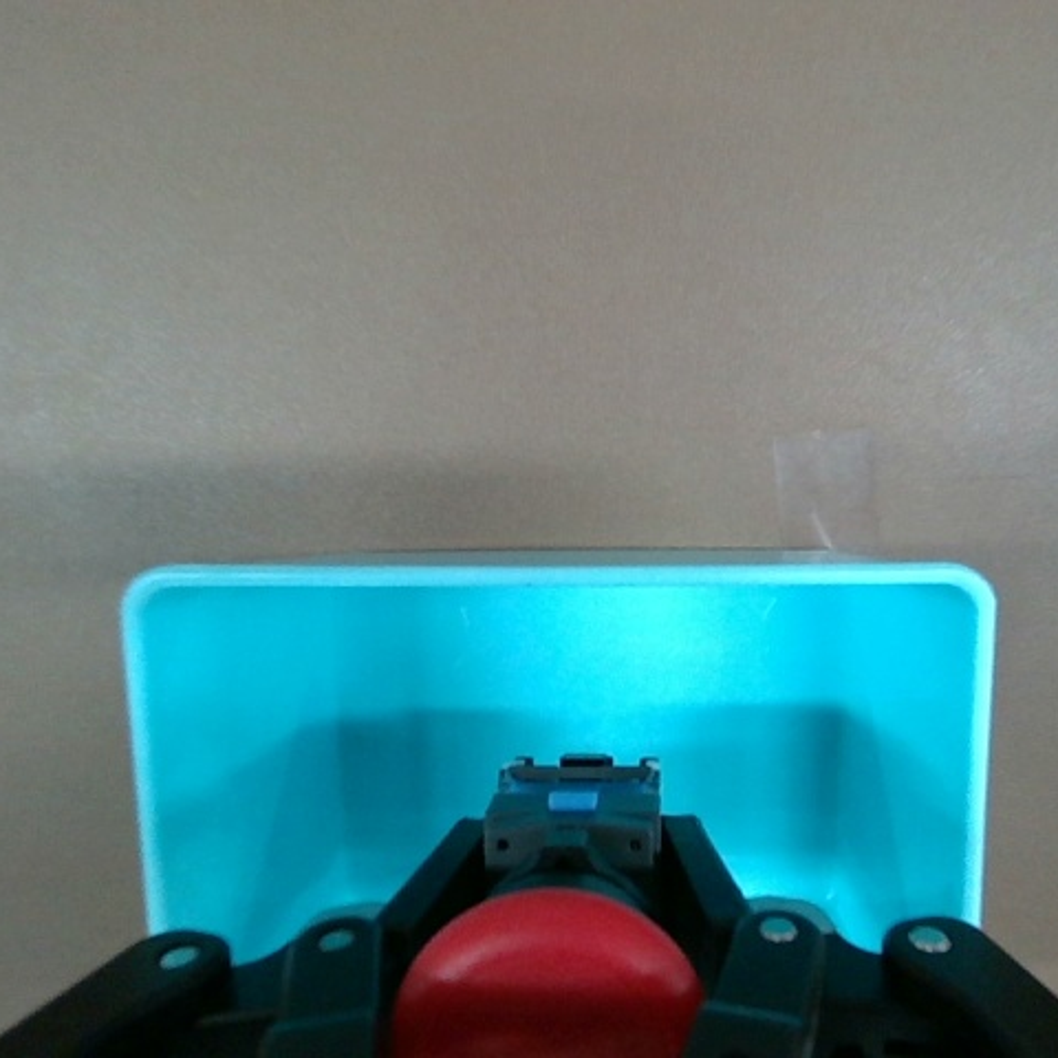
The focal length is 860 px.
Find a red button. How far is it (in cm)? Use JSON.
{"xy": [547, 979], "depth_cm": 10.1}
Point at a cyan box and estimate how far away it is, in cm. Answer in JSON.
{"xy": [560, 660], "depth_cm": 20.9}
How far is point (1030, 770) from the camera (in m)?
0.214
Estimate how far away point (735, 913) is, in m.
0.116
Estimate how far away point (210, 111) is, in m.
0.196
